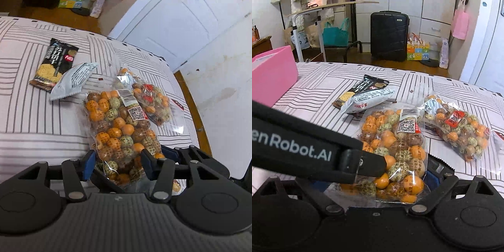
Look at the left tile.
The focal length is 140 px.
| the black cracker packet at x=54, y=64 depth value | 0.200m |
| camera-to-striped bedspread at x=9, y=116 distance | 0.142m |
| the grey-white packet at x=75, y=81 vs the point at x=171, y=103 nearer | the grey-white packet at x=75, y=81 |
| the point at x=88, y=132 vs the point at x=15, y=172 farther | the point at x=88, y=132 |
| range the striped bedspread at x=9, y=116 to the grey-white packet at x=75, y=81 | 0.105m |
